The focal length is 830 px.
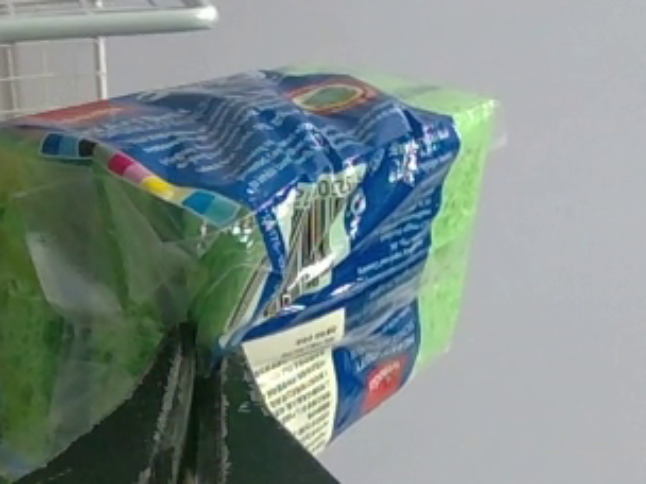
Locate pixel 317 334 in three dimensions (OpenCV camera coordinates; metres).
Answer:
(-0.001, 0.019, 0.168)

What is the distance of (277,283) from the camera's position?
148mm

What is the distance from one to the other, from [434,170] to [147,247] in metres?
0.074

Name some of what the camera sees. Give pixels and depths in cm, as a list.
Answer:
- blue-green pack [213,236]: 13.2 cm

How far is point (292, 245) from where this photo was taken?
5.86 inches

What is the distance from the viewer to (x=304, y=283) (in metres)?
0.157

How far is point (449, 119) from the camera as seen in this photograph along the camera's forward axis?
19.2cm

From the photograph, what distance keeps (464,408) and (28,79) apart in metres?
0.287

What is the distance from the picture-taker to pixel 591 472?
51.9cm

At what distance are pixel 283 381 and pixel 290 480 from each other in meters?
0.080

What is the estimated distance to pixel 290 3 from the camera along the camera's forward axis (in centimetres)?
34.7

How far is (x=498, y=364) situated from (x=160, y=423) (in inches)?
14.99

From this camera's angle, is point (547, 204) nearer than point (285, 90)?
No

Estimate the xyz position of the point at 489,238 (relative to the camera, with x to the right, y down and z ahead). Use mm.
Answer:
(82, -1, 425)

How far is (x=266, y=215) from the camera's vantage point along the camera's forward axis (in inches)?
5.51

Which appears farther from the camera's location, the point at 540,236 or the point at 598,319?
the point at 598,319

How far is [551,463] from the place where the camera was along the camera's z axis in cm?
50.5

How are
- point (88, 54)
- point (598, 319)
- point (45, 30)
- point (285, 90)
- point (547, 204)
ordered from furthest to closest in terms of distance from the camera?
1. point (598, 319)
2. point (547, 204)
3. point (88, 54)
4. point (285, 90)
5. point (45, 30)
